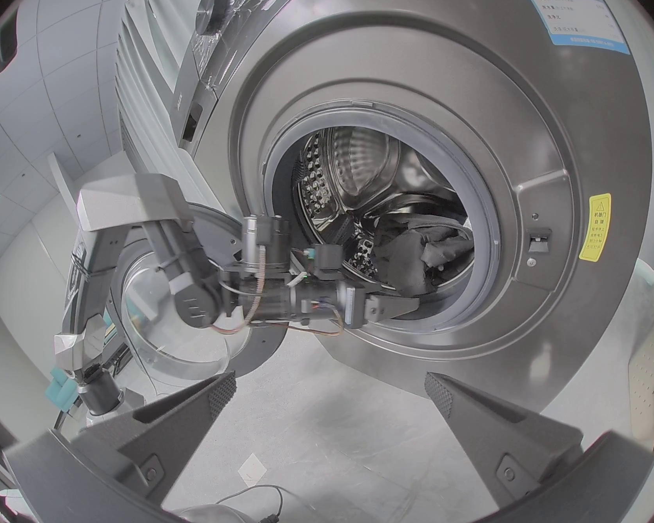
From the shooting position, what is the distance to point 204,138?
0.909ft

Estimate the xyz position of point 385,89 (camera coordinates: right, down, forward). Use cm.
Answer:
(4.4, -13.1, 12.5)

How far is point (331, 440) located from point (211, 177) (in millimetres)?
691

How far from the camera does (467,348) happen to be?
0.23 metres

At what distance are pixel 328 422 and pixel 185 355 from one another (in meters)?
0.43

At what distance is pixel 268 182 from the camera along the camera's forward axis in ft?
0.88

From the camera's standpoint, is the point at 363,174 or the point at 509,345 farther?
the point at 363,174

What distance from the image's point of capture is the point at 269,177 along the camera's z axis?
0.26 meters

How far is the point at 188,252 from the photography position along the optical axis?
0.20 metres

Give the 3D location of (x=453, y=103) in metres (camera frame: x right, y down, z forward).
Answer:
(0.086, -0.109, 0.104)

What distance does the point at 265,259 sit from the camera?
0.696 ft

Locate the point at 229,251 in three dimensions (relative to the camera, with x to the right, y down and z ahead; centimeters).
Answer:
(-17.5, -1.9, 34.6)

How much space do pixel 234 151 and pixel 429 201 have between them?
40.9cm

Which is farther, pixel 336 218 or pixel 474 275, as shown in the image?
pixel 336 218

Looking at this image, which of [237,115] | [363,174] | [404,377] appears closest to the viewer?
[237,115]

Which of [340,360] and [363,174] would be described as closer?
[363,174]

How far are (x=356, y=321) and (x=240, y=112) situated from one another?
0.947 ft

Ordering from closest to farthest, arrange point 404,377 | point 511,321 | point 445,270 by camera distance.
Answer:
point 511,321
point 445,270
point 404,377

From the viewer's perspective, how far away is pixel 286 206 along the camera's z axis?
33.1 cm

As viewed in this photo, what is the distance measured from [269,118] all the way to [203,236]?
0.23 meters

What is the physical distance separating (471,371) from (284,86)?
1.462 feet

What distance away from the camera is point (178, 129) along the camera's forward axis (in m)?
0.29

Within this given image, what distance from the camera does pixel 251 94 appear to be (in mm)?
186
